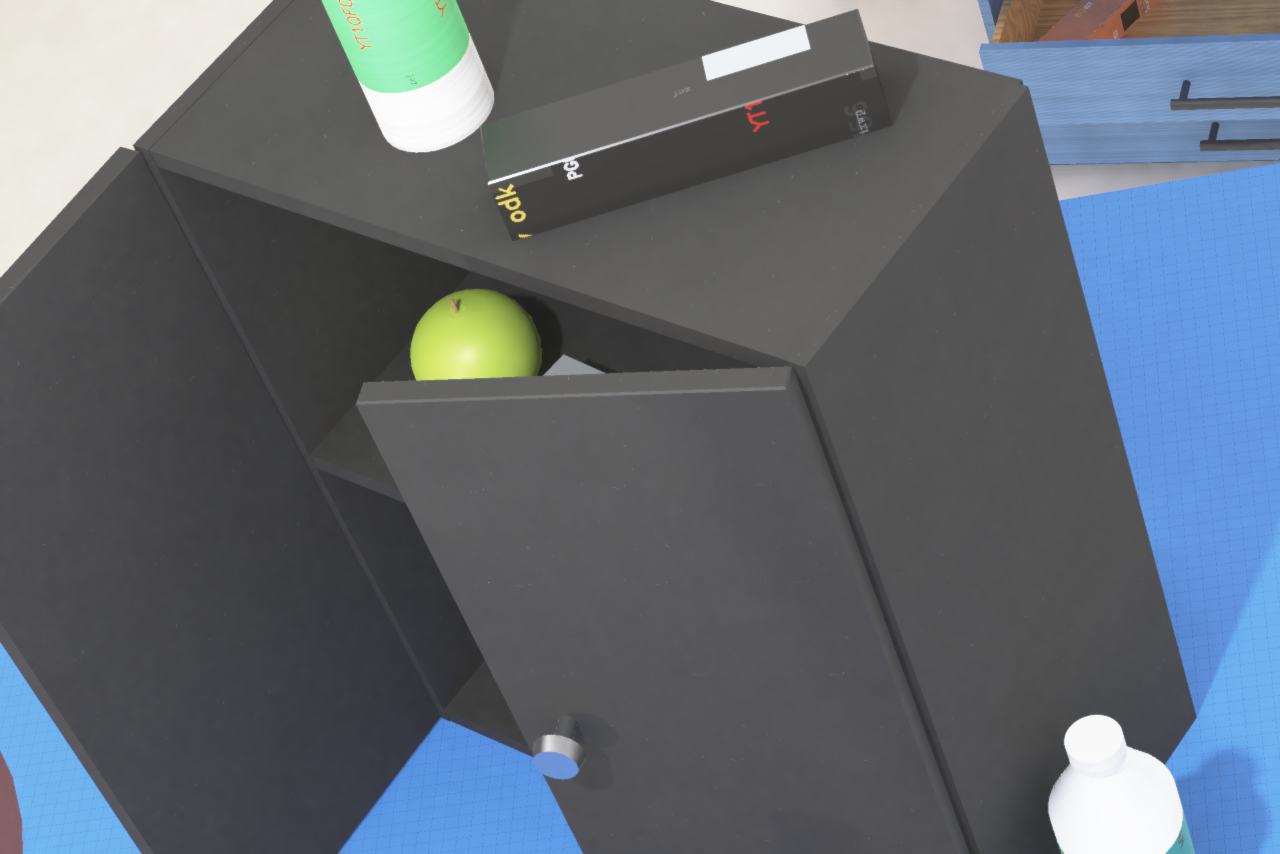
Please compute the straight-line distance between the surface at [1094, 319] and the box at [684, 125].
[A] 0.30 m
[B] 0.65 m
[B] 0.65 m
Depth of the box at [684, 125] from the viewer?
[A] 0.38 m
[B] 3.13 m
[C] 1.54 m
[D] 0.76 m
[C] 1.54 m
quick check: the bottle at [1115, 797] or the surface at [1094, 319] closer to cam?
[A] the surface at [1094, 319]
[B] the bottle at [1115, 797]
[B] the bottle at [1115, 797]
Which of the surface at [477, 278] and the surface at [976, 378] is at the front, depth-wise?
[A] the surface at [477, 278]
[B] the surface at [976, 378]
[B] the surface at [976, 378]
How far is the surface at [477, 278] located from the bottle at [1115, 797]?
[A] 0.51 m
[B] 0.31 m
[A] 0.51 m
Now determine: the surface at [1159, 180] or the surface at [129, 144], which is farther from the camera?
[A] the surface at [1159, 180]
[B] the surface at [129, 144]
[B] the surface at [129, 144]
